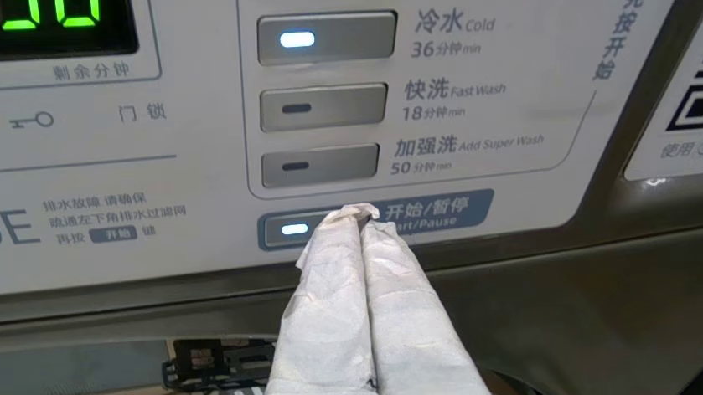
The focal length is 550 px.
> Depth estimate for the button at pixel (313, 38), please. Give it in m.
0.100 m.
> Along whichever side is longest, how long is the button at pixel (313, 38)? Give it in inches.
1.0 in.
